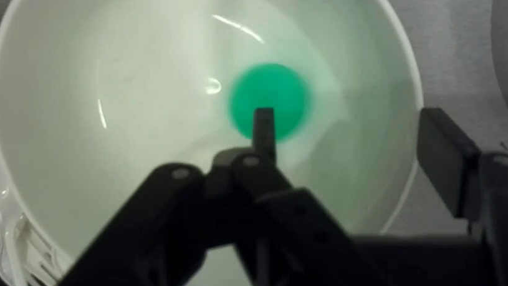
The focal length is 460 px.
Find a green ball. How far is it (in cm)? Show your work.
Position in the image: (270, 87)
Edge pixels: (230, 98), (309, 104)
Apparent span = sqrt((309 - 230)^2 + (104 - 98)^2) = 79 px
True span ≈ 4.3 cm
Distance = focal length * true span / apparent span = 460 * 4.3 / 79 = 25.0 cm
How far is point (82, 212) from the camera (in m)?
0.223
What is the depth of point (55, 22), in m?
0.205
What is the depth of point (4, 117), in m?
0.198
